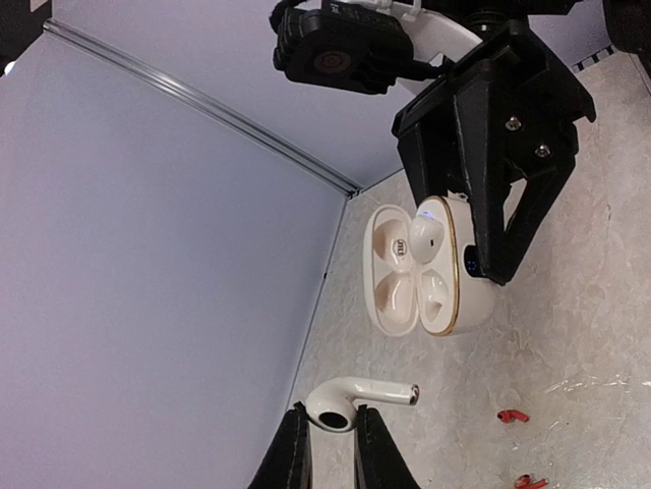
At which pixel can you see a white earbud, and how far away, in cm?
[351,399], 9.6 cm

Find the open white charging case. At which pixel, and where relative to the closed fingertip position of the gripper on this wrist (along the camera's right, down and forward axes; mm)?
(422, 267), offset (36, -42, 42)

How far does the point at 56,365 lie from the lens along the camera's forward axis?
51.0cm

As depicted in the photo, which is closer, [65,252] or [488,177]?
[488,177]

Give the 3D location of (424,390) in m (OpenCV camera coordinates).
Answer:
(0.125, 0.185, 0.422)

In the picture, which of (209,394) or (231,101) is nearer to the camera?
(209,394)

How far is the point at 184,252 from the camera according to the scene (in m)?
0.702

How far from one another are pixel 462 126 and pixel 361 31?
0.180ft

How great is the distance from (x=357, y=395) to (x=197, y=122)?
82.6 cm

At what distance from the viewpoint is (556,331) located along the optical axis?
1.000ft

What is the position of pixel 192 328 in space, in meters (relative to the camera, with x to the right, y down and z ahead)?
(-0.266, 0.166, 0.672)

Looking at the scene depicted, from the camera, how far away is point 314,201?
90.3cm

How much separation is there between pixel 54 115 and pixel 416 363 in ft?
2.809

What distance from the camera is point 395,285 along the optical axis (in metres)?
0.142

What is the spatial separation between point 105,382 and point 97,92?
0.630m

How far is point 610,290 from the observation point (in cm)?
26.8

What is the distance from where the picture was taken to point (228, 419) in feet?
2.160

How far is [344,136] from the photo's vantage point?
2.613 feet

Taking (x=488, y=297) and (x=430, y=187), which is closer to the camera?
(x=488, y=297)
